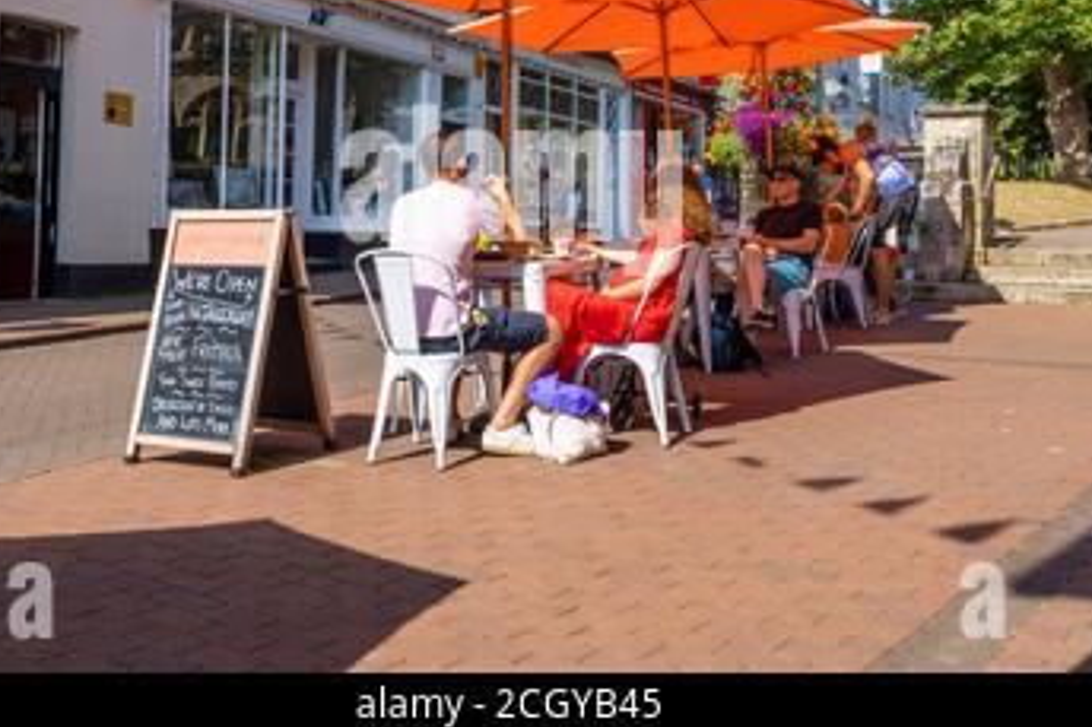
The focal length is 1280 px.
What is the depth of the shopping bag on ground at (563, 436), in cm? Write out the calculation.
Opposite edges: (528, 427), (608, 440)
Physical size ~ 38.2 cm
Size in pixels = sqrt((608 - 528)**2 + (440 - 427)**2) = 81 px
Distance = focal length * physical size / size in pixels = 1280 * 38.2 / 81 = 603.7 cm
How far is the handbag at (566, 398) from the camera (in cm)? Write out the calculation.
Opposite edges: (529, 386), (607, 412)
Physical size ~ 39.6 cm
Size in pixels = sqrt((607 - 529)**2 + (412 - 386)**2) = 82 px
Distance = focal length * physical size / size in pixels = 1280 * 39.6 / 82 = 618.1 cm
